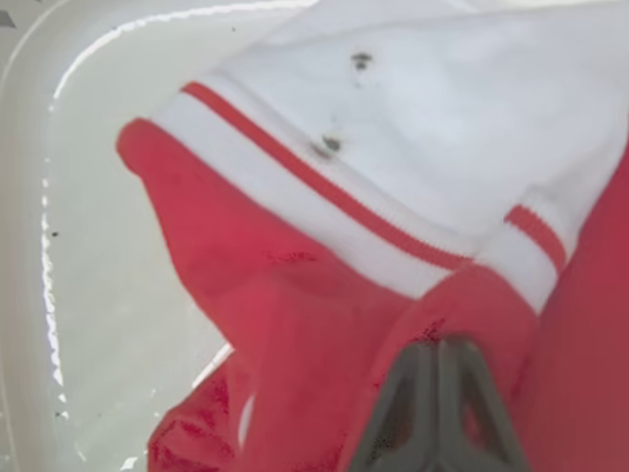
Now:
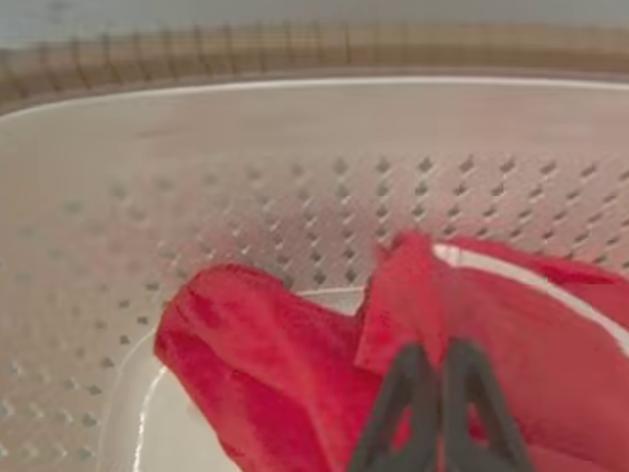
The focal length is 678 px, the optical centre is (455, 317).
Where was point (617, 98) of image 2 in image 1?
out of view
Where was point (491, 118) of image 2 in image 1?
out of view
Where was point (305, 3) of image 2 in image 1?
out of view
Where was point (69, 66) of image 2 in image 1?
out of view
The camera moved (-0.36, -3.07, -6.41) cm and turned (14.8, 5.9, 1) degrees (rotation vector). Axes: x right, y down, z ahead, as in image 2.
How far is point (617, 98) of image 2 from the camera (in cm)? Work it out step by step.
Match in image 1: out of view, so can't triangulate
Estimated depth ≈ 17.2 cm
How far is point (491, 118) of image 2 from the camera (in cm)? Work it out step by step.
Match in image 1: out of view, so can't triangulate
Estimated depth ≈ 18.0 cm
